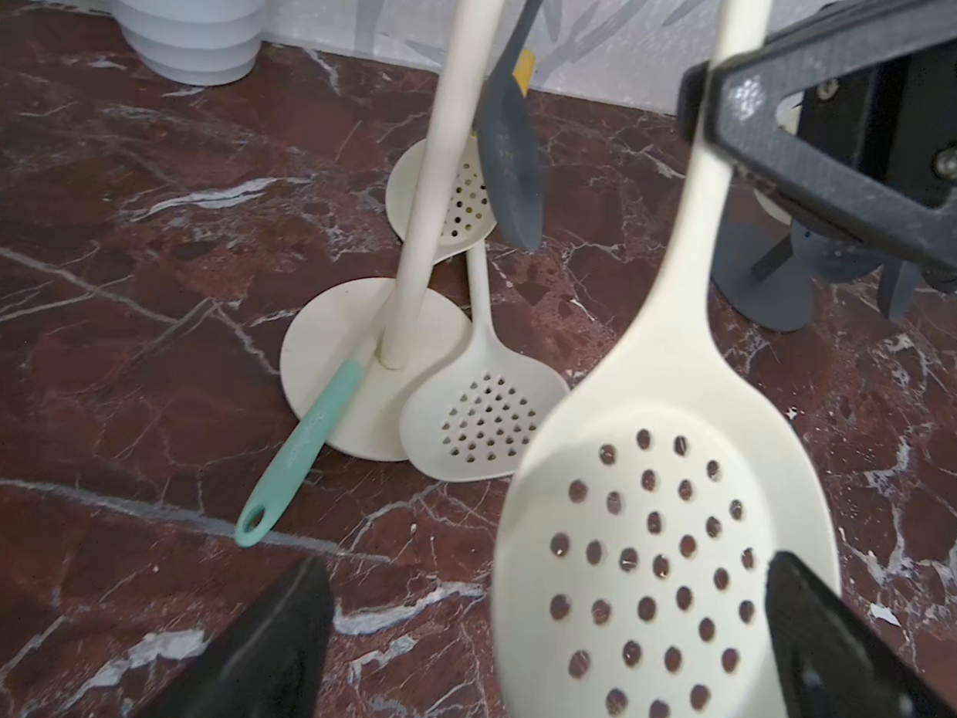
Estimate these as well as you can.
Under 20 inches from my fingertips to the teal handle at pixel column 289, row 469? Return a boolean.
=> true
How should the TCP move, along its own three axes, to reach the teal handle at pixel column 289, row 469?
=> 5.7 inches left, 5.0 inches down, 6.0 inches forward
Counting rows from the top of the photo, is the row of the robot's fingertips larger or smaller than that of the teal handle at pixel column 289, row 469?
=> larger
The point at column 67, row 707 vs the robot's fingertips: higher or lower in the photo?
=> lower
